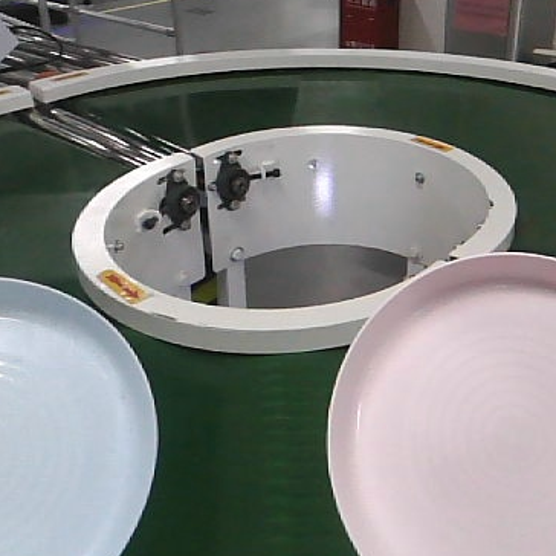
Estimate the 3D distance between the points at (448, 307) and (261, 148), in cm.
95.9
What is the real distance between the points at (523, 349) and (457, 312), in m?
0.04
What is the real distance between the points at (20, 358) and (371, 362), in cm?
19.4
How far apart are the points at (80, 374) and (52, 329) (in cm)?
3.2
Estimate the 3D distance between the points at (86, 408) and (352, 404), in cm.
14.8
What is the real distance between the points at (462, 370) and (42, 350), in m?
0.23
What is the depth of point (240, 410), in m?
0.76
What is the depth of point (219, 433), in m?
0.73
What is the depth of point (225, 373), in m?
0.82
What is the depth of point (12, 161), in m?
1.33
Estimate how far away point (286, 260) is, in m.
2.54
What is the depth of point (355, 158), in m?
1.36
